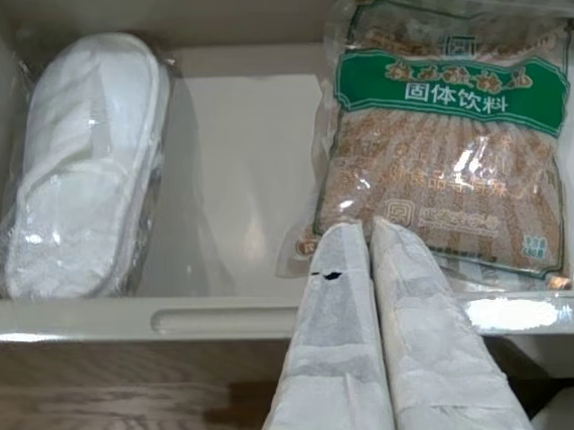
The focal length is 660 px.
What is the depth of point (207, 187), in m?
0.569
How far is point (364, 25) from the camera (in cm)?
55.9
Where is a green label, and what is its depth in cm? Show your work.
Pixel: (475, 91)
Edge pixels: (337, 71), (565, 99)
Span in the image = sqrt((565 - 337)^2 + (99 - 71)^2) = 230 px
True span: about 18.9 cm
Distance = focal length * true span / span in the image = 660 * 18.9 / 230 = 54.2 cm
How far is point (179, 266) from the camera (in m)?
0.551
